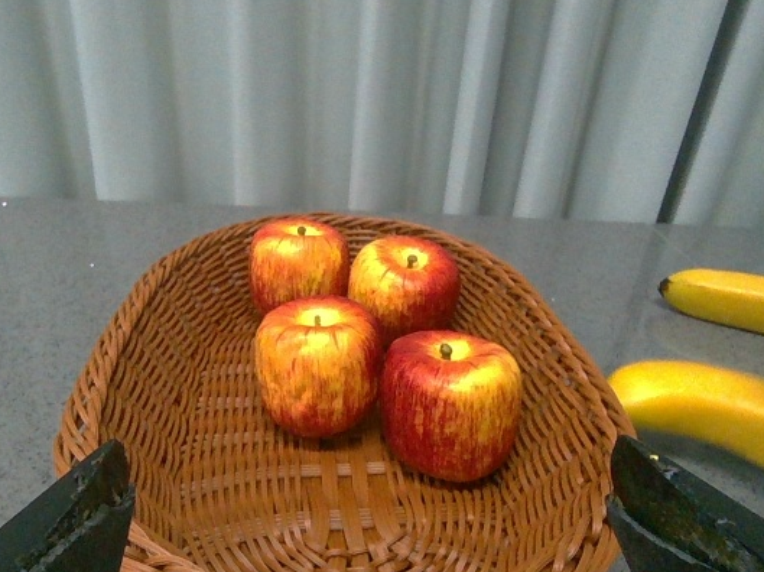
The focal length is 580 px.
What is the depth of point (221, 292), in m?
0.403
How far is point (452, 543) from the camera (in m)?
0.245
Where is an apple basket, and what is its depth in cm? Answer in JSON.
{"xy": [283, 546], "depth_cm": 24.2}
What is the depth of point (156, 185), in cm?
67.8
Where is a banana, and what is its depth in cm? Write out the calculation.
Position in the image: (709, 403)
Edges: (685, 435), (707, 366)
Apparent size = sqrt((707 - 685)**2 + (435 - 366)**2) = 72 px
Real size ~ 3.8 cm
Depth = focal length * real size / apparent size = 580 * 3.8 / 72 = 30.6 cm
